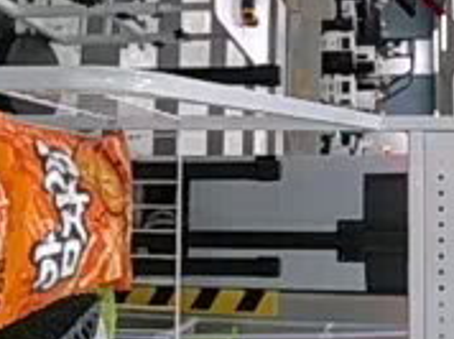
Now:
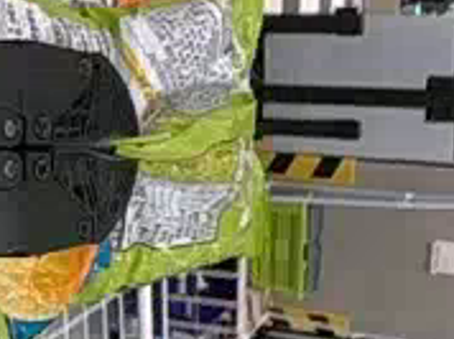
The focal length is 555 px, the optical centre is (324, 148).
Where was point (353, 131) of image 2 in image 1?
[274, 268]
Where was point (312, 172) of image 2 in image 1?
[236, 306]
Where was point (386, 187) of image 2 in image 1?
[307, 318]
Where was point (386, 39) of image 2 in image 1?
[302, 183]
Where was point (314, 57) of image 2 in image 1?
[238, 194]
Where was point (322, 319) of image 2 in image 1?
out of view
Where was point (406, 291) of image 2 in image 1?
out of view
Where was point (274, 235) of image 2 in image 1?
out of view
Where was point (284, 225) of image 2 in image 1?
out of view
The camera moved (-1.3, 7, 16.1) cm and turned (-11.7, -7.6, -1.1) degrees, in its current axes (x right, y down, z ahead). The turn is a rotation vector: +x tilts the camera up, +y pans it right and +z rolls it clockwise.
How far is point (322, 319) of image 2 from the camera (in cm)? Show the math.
In image 1: out of view, so can't triangulate
Depth by eye ≈ 218.3 cm
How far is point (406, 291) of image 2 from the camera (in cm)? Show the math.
In image 1: out of view, so can't triangulate
Depth by eye ≈ 215.2 cm
